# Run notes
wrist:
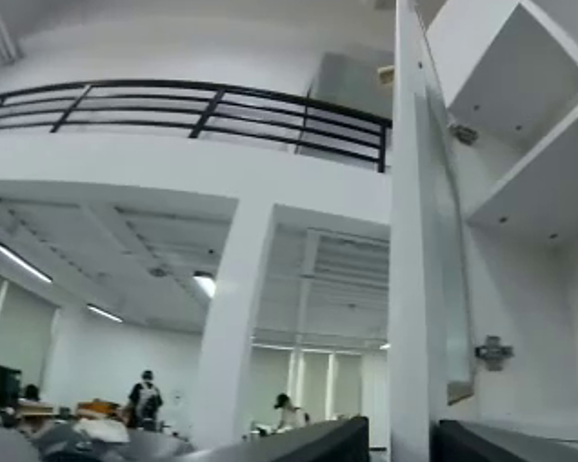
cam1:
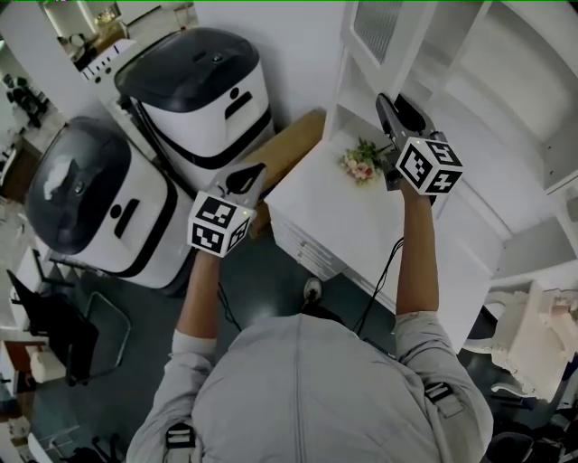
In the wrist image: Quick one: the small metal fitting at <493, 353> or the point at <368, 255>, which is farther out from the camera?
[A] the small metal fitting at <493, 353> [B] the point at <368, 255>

[B] the point at <368, 255>

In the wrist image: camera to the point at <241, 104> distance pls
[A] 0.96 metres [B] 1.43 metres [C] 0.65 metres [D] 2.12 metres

[D] 2.12 metres

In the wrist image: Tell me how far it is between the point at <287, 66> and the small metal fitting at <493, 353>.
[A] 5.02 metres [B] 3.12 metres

[B] 3.12 metres

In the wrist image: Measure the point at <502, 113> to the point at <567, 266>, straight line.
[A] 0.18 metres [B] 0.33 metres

[B] 0.33 metres

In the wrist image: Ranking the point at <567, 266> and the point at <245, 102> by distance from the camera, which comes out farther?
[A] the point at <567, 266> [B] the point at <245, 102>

[B] the point at <245, 102>

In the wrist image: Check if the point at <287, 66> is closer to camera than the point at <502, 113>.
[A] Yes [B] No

[B] No

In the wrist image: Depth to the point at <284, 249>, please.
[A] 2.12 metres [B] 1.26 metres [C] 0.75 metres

[A] 2.12 metres

